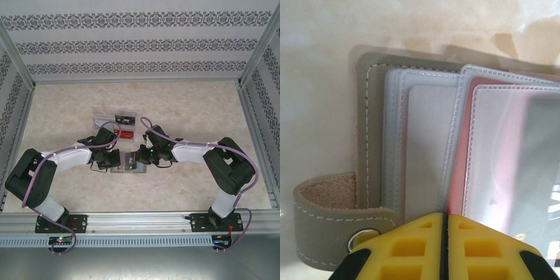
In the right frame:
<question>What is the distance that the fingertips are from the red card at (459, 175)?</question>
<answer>23 millimetres</answer>
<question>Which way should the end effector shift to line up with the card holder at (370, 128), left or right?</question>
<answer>left</answer>
